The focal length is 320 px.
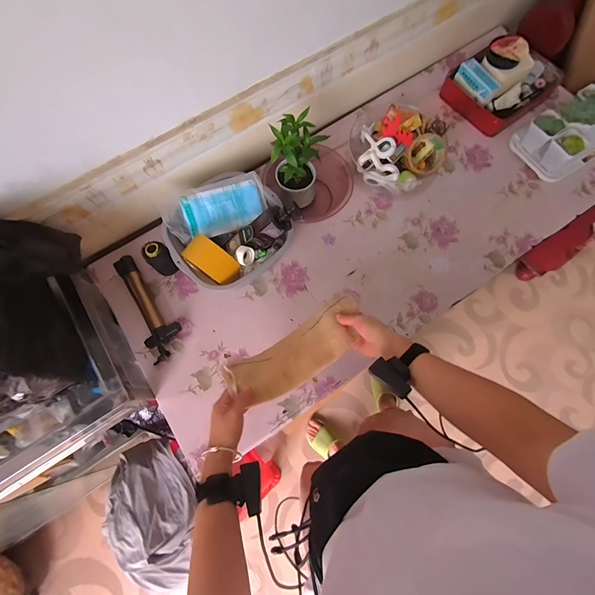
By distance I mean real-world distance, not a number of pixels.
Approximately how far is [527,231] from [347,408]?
924mm

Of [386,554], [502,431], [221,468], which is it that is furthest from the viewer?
[221,468]

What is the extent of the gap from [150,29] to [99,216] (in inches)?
15.13

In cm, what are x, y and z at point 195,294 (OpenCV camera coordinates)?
(-25.2, -0.8, 78.2)

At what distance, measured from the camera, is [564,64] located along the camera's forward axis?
1024mm

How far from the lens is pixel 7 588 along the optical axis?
1.082 metres

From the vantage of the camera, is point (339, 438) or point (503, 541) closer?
point (503, 541)

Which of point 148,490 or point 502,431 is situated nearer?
point 502,431

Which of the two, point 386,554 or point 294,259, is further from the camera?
point 294,259

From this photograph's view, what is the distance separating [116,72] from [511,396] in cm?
86.7

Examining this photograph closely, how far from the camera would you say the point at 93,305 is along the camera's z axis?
0.714m

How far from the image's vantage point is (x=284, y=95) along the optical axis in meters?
0.735

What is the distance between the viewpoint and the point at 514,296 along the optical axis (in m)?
1.448

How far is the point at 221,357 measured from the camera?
2.403 feet

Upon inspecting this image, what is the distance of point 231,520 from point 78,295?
1.797 ft

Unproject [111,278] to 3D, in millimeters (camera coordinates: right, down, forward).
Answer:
(-458, -47, 781)

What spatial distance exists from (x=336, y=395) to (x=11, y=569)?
1312 millimetres

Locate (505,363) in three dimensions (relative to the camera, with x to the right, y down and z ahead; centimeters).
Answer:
(91.5, 29.0, 138.8)

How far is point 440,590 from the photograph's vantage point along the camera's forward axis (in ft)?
0.791

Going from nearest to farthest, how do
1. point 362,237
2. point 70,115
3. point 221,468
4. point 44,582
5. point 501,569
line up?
point 501,569 < point 221,468 < point 70,115 < point 362,237 < point 44,582

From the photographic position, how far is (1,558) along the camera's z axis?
1.124 m

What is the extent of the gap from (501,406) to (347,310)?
1.005ft

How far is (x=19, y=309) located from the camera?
54.2 centimetres
